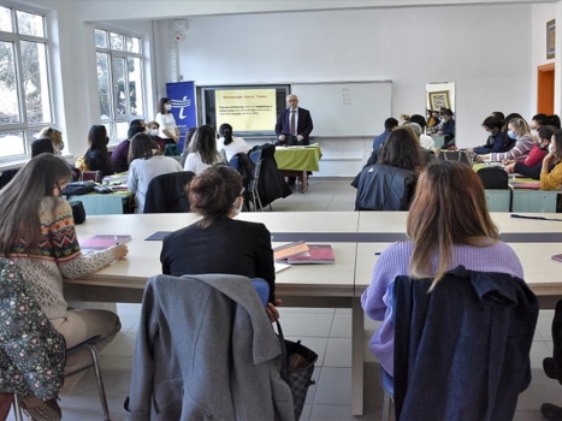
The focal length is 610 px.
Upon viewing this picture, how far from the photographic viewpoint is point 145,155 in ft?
15.5

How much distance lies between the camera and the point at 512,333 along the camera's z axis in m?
1.71

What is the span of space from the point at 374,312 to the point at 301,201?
21.1 feet

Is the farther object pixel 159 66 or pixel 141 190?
pixel 159 66

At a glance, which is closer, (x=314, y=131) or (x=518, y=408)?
(x=518, y=408)

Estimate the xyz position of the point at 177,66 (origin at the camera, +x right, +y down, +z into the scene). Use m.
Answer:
(-1.82, -2.53, 10.84)

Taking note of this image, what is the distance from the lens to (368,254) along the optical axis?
8.61 ft

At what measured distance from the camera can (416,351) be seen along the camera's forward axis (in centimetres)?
174

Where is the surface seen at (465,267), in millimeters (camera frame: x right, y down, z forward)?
(524, 163, 1732)

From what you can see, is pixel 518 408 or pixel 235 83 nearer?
pixel 518 408

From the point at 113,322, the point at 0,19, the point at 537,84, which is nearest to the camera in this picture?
the point at 113,322

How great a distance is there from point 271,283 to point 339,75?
27.9ft

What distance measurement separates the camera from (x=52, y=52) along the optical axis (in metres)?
7.79

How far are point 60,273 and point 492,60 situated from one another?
893cm

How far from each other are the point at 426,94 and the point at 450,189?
867 centimetres

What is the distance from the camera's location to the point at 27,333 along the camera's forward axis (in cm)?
205

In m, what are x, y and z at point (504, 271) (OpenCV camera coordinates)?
(0.66, 0.18, 1.79)

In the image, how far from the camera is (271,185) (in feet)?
23.8

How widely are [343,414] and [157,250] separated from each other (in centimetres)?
110

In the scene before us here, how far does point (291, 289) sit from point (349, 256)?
415 mm

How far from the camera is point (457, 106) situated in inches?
393

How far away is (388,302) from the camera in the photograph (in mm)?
1880

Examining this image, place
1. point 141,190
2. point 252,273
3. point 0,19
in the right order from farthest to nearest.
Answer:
point 0,19
point 141,190
point 252,273
